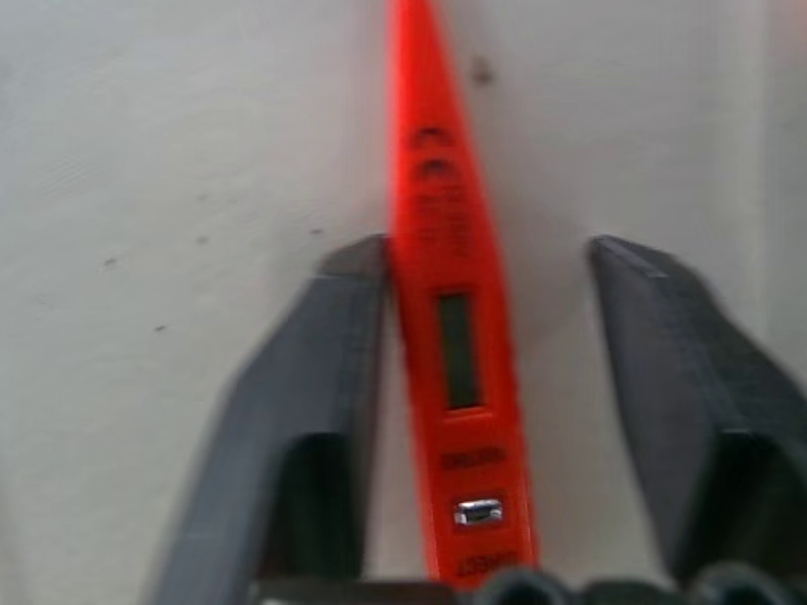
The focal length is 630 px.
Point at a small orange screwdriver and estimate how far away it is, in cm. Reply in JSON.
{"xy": [444, 320], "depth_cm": 9.5}
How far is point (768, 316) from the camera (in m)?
0.108
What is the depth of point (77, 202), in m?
0.100
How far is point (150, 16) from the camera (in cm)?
10.0
